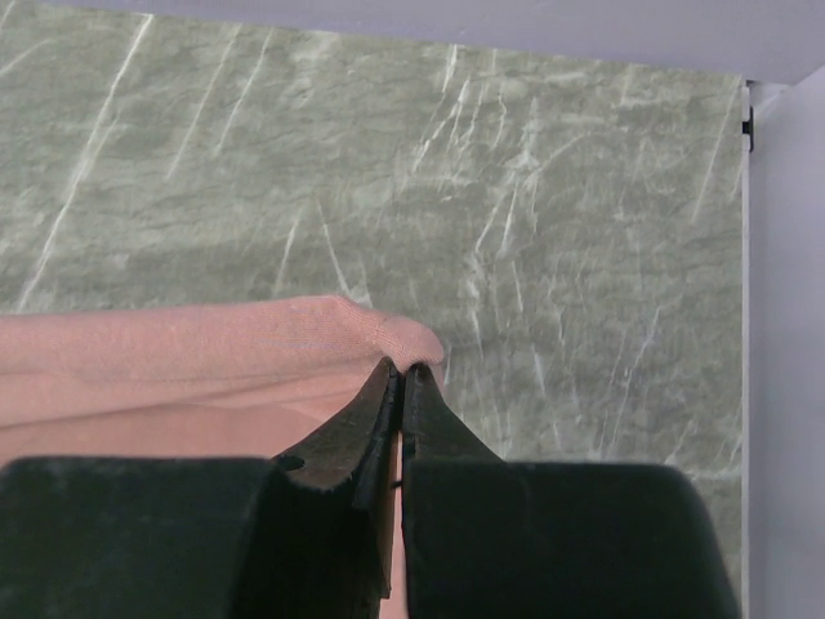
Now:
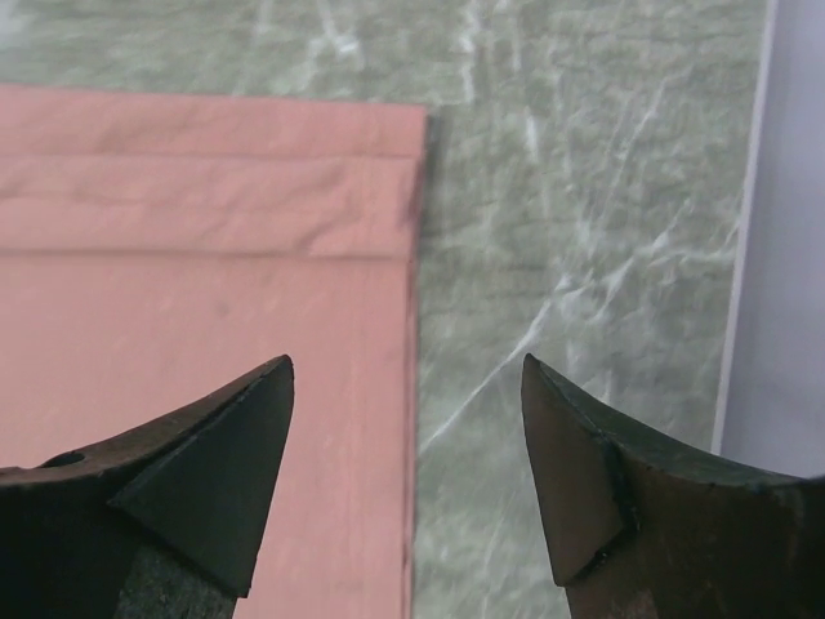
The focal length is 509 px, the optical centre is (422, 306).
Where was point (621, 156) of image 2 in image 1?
[625, 384]
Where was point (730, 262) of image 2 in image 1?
[737, 478]
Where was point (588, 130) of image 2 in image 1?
[592, 362]
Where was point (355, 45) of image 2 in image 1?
[367, 297]
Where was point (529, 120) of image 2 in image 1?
[535, 357]
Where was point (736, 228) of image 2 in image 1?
[739, 444]
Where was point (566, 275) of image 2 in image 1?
hidden
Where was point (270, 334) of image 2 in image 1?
hidden
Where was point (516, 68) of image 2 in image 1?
[519, 309]
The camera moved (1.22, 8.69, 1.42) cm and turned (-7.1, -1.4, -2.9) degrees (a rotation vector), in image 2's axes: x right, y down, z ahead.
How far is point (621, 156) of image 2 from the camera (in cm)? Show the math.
Same point in image 1: (625, 384)
Lens distortion: small
Corrected for the turn = (625, 384) rotated by (7.1, 1.4, 2.9) degrees = (634, 331)
Parallax in y = 331 - 156 = 175 px
Pixels from centre = 331 - 306 = 25 px
Depth = (focal length * move down - pixels from centre * move ahead) / parallax = (509 * 8.69 - 25 * 1.42) / 175 = (4423.21 - 35.5) / 175 = 4387.71 / 175 = 25.1 cm
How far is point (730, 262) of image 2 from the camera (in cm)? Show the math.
Same point in image 1: (737, 478)
Lens distortion: small
Corrected for the turn = (737, 478) rotated by (7.1, 1.4, 2.9) degrees = (736, 428)
Parallax in y = 428 - 262 = 166 px
Pixels from centre = 428 - 306 = 122 px
Depth = (focal length * move down - pixels from centre * move ahead) / parallax = (509 * 8.69 - 122 * 1.42) / 166 = (4423.21 - 173.24) / 166 = 4249.97 / 166 = 25.6 cm
